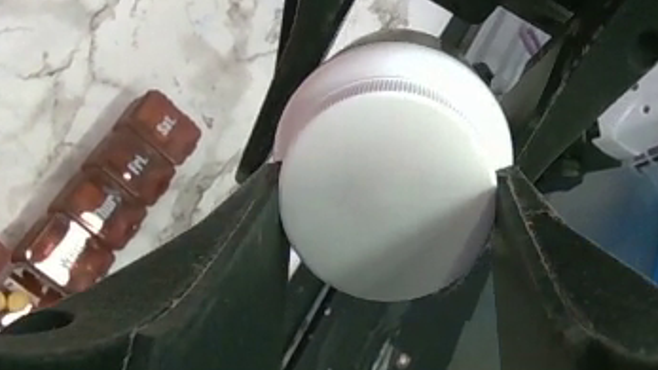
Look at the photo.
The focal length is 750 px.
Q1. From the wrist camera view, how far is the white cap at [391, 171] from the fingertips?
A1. 2.0 cm, roughly.

